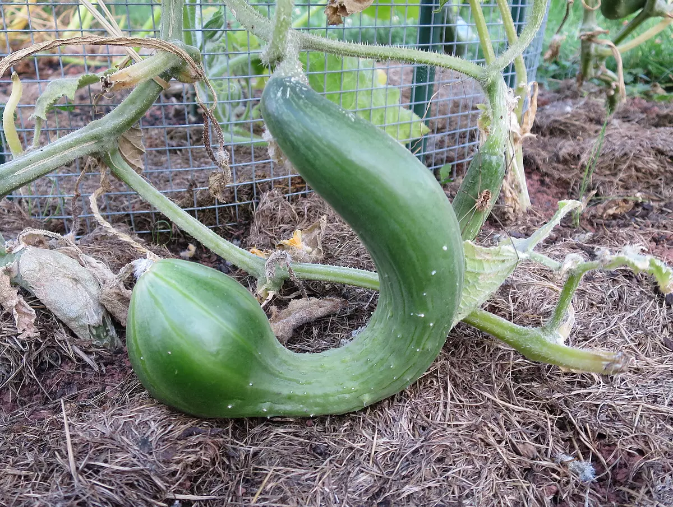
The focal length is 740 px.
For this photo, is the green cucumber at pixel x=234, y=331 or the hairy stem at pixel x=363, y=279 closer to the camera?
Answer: the green cucumber
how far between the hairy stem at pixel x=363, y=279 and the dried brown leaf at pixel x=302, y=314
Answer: 1.8 inches
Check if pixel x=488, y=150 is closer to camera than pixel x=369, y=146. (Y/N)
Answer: N
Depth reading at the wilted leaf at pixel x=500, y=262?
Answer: 16.0 inches
